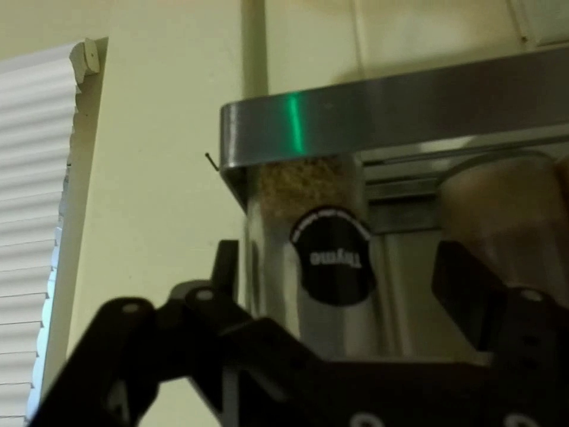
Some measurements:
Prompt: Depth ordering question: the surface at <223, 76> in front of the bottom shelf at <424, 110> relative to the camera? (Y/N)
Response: N

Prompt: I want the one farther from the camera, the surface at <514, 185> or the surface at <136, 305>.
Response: the surface at <514, 185>

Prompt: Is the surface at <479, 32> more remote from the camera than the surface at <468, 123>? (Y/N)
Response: Y

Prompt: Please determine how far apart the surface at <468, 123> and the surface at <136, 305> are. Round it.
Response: 4 inches

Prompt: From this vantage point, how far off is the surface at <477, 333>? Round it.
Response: 5 inches

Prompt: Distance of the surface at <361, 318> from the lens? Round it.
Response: 5 inches

